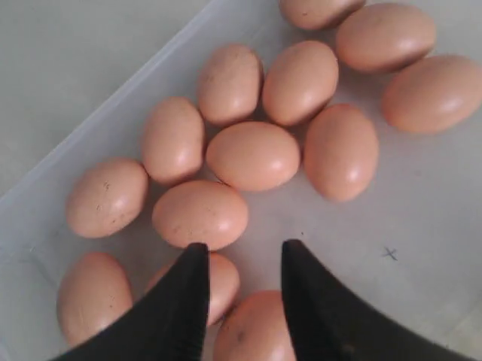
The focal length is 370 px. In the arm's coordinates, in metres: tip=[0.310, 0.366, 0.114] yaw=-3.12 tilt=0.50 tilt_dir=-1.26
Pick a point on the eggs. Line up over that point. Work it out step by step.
Eggs: pixel (252, 156)
Where the gripper would land: (267, 238)
Gap right in the picture: about -0.007 m
Gap up in the picture: about 0.049 m
Picture right, in the arm's axes = (cos(yaw), sin(yaw)) = (cos(-3.12), sin(-3.12)) = (-1.000, -0.022)
Picture up, in the arm's axes = (-sin(yaw), cos(yaw)) = (0.022, -1.000)
Move = gap right * picture right + gap up * picture up = -0.007 * (-1.000, -0.022) + 0.049 * (0.022, -1.000) = (0.008, -0.049) m
New position = tip + move = (0.310, 0.366) + (0.008, -0.049) = (0.318, 0.317) m
Distance to move = sqrt(0.008^2 + (-0.049)^2) = 0.050 m
Lined up before the move (within 0.02 m)? 0.050 >= 0.02, so no
